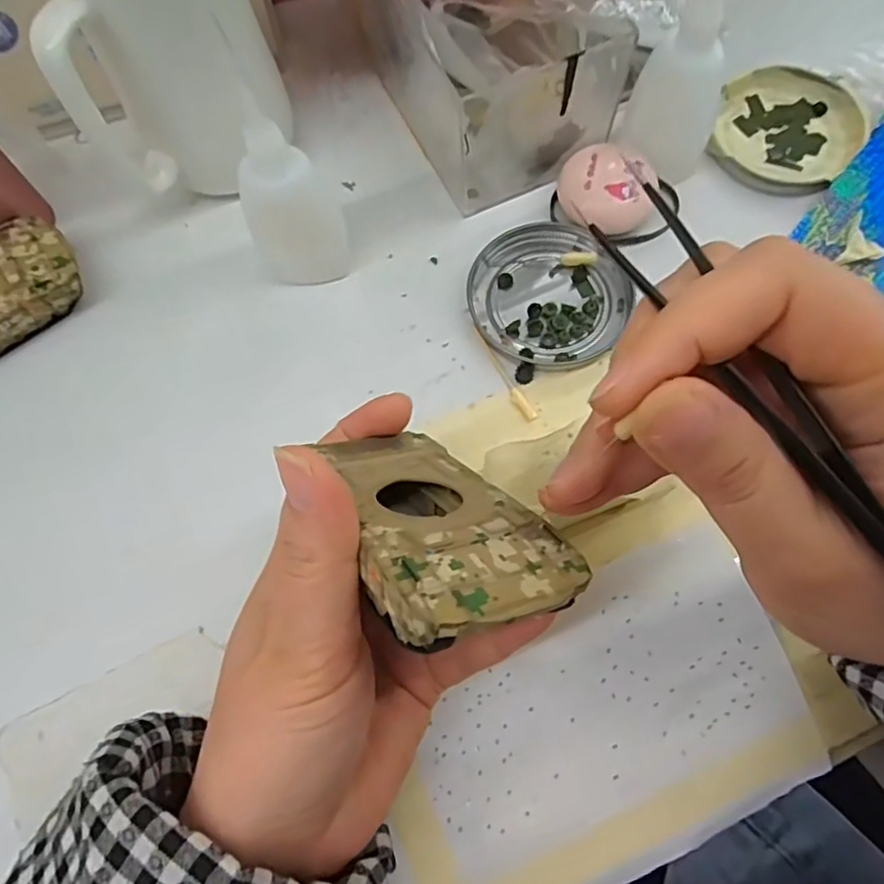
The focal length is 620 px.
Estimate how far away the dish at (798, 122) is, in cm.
33.3
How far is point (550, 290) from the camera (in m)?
0.303
